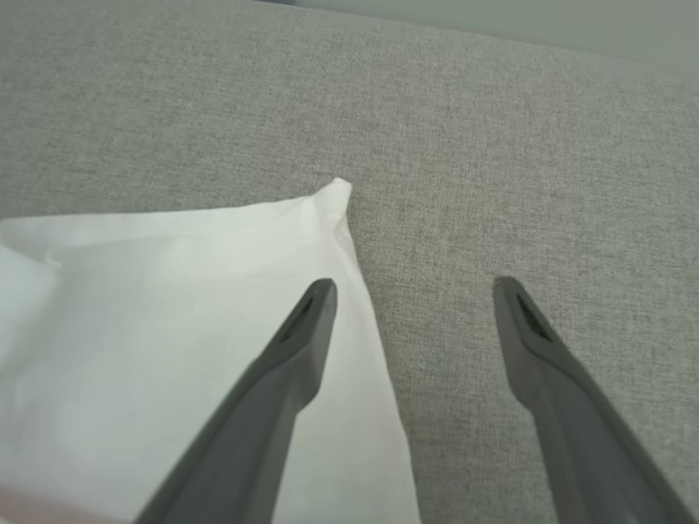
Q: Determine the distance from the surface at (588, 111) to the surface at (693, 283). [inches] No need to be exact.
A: They're about 3 in apart.
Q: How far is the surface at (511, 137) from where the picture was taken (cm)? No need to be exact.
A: Somewhere near 16 cm.
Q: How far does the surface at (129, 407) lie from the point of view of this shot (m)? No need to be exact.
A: Roughly 0.13 m from the viewpoint.
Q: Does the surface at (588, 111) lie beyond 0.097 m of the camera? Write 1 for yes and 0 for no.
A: 1
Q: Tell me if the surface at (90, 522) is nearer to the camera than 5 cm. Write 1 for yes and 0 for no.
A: 0
